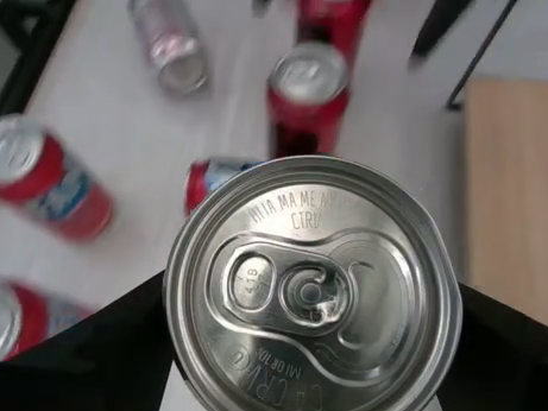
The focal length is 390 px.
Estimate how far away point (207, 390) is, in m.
0.072
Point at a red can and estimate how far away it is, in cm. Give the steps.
Location: (309, 94)
Edges: (267, 101), (348, 96)
Apparent size = sqrt((348 - 267)^2 + (101 - 96)^2) = 81 px
True size ≈ 5.9 cm
Distance from the camera = focal length * true size / apparent size = 390 * 5.9 / 81 = 28.4 cm
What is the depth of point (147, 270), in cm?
35.7
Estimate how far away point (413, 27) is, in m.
0.451
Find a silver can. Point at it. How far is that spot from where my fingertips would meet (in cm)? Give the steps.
Where the fingertips would meet: at (286, 284), depth ≈ 11.0 cm
Silver can: at (164, 23), depth ≈ 38.9 cm
Ahead = object depth - fingertip depth = 38.9 - 11.0 = 27.9 cm
Right of the fingertips ≈ -9.7 cm
Down from the fingertips ≈ -21.6 cm
Straight-line distance = sqrt(ahead^2 + right^2 + down^2) = sqrt(27.9^2 + (-9.7)^2 + (-21.6)^2) = 36.6 cm
